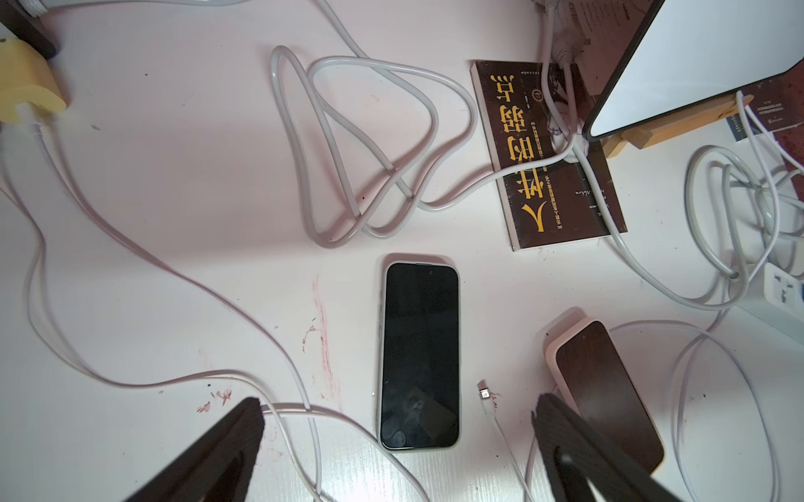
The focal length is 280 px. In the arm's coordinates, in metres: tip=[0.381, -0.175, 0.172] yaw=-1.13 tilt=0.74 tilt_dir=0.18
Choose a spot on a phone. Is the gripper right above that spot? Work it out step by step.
Phone: pixel (420, 318)
Where the gripper would land: (357, 355)
Gap right in the picture ≈ 0.054 m
Gap up in the picture ≈ 0.030 m
Picture right, in the arm's axes = (cos(yaw), sin(yaw)) = (cos(-1.13), sin(-1.13)) = (0.427, -0.904)
Picture up, in the arm's axes = (-sin(yaw), cos(yaw)) = (0.904, 0.427)
Move = gap right * picture right + gap up * picture up = 0.054 * (0.427, -0.904) + 0.030 * (0.904, 0.427) = (0.050, -0.036) m
Target = tip + move = (0.381, -0.175) + (0.050, -0.036) = (0.431, -0.211) m
Length of the move = sqrt(0.050^2 + (-0.036)^2) = 0.062 m
Lined up (within 0.02 m)? 0.062 >= 0.02, so no
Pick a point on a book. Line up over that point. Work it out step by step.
Book: pixel (551, 211)
Where the gripper would land: (357, 355)
Gap right in the picture ≈ 0.201 m
Gap up in the picture ≈ 0.133 m
Picture right, in the arm's axes = (cos(yaw), sin(yaw)) = (cos(-1.13), sin(-1.13)) = (0.427, -0.904)
Picture up, in the arm's axes = (-sin(yaw), cos(yaw)) = (0.904, 0.427)
Move = gap right * picture right + gap up * picture up = 0.201 * (0.427, -0.904) + 0.133 * (0.904, 0.427) = (0.206, -0.125) m
Target = tip + move = (0.381, -0.175) + (0.206, -0.125) = (0.587, -0.300) m
Length of the move = sqrt(0.206^2 + (-0.125)^2) = 0.241 m
Lined up before moving (within 0.02 m)? 0.241 >= 0.02, so no
